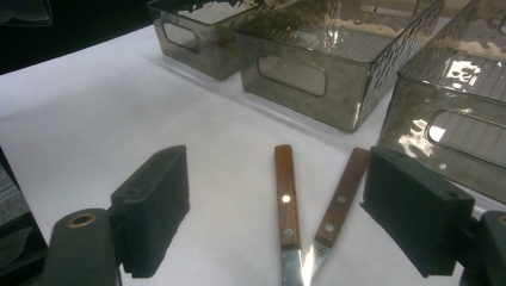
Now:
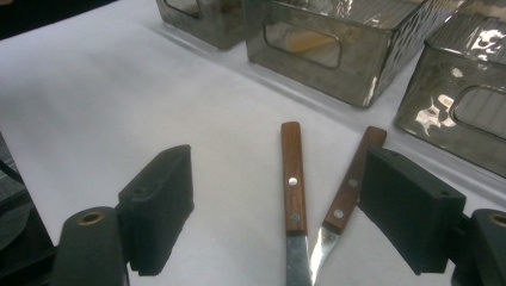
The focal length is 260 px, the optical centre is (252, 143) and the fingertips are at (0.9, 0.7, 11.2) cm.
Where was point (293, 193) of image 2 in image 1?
[286, 210]
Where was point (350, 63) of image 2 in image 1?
[335, 92]
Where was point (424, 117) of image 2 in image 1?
[404, 139]
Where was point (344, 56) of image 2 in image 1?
[329, 85]
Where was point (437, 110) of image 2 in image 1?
[414, 132]
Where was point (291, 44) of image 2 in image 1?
[282, 75]
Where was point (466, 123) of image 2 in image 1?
[440, 143]
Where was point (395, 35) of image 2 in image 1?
[373, 67]
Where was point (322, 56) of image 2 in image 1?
[310, 85]
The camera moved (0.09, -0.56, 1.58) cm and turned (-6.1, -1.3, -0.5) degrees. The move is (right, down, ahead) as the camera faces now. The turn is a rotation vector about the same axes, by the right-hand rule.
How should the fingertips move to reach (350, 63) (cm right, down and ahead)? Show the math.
Same point in image 1: (335, 92)
Lens distortion: small
Without the rotation = (335, 92) rotated by (6.1, 1.3, 0.5) degrees = (344, 63)
Disparity in x = 344 − 350 = -6 px, too small to triangulate
Depth by eye ≈ 21.4 cm
Right of the camera = (x − centre x) × depth / focal length = (350 − 252) × 21.4 / 260 = 8.1 cm
Down from the camera = (y − centre y) × depth / focal length = (63 − 143) × 21.4 / 260 = -6.6 cm
Offset = (right, down, depth) − fingertips = (8.1, -6.6, 21.4) − (0.9, 0.7, 11.2) = (7.2, -7.3, 10.2) cm
Would closing now pinch that exact spot? no
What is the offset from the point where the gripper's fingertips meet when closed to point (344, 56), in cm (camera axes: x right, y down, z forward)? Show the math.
Same point in image 1: (329, 85)
Lens distortion: small
Without the rotation = (329, 85) rotated by (6.1, 1.3, 0.5) degrees = (339, 55)
Disparity in x = 339 − 344 = -5 px, too small to triangulate
Depth by eye ≈ 21.4 cm
Right of the camera = (x − centre x) × depth / focal length = (344 − 252) × 21.4 / 260 = 7.6 cm
Down from the camera = (y − centre y) × depth / focal length = (56 − 143) × 21.4 / 260 = -7.2 cm
Offset = (right, down, depth) − fingertips = (7.6, -7.2, 21.4) − (0.9, 0.7, 11.2) = (6.7, -7.9, 10.2) cm
Would closing now pinch that exact spot? no
